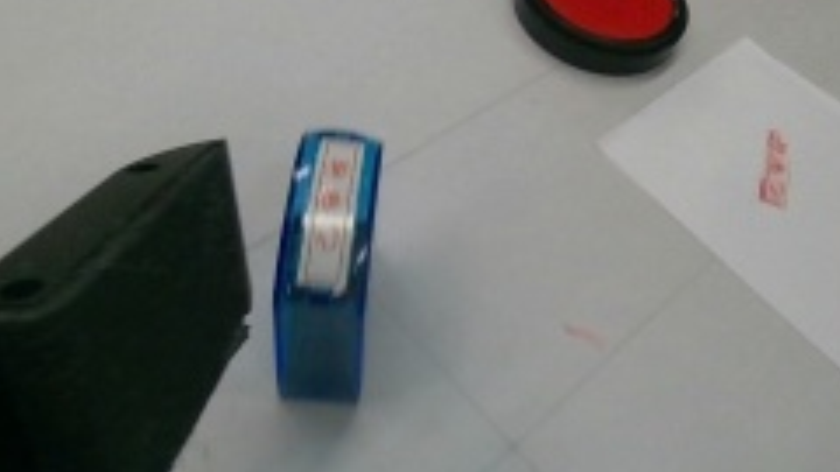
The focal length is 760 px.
Horizontally in the image, is the paper located at (771, 169) on the left or the right of the blue rubber stamp?
(A) right
(B) left
(A) right
Does the paper located at (771, 169) lie closer to the camera than the blue rubber stamp, or farther from it?
(A) closer
(B) farther
(B) farther
The direction from the blue rubber stamp to the paper located at (771, 169) in the image: down or up?
(A) down
(B) up
(B) up
Assess: is the blue rubber stamp too wide for a finger spread of 5 centimeters?
(A) No
(B) Yes
(A) No
